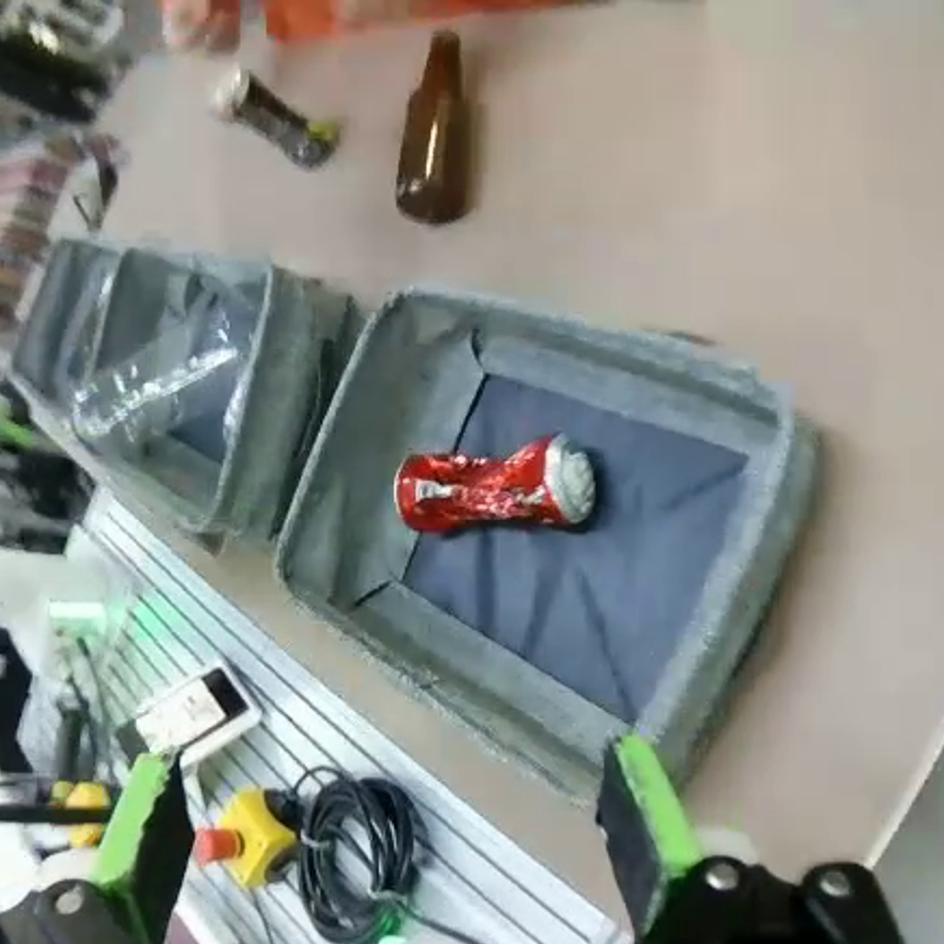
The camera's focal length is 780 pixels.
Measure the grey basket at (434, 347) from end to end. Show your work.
Physical span ≈ 22.2 cm
Opposite edges: (458, 719), (622, 334)
Span in the image = √((622 − 458)² + (719 − 334)²) = 418 px
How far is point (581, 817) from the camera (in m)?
0.428
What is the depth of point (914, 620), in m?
0.321
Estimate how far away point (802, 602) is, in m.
0.365
